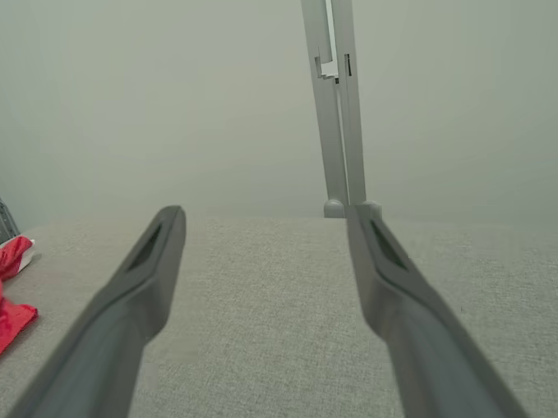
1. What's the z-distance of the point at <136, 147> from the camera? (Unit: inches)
34.6 in
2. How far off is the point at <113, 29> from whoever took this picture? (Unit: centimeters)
75.6 cm
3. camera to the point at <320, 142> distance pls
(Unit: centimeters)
73.7 cm
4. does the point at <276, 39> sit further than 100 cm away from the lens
Nope
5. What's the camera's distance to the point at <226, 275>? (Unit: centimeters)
38.5 cm
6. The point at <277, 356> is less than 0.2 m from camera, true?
Nope
